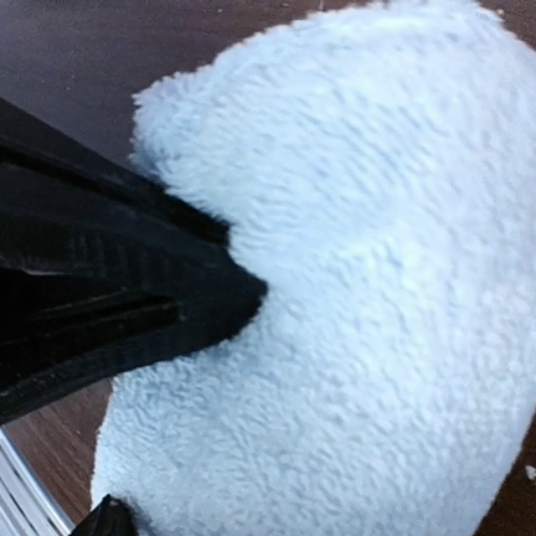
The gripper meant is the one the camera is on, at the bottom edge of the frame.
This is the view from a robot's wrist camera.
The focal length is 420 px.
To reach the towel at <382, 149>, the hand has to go right.
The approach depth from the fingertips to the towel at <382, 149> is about 0.3 in.
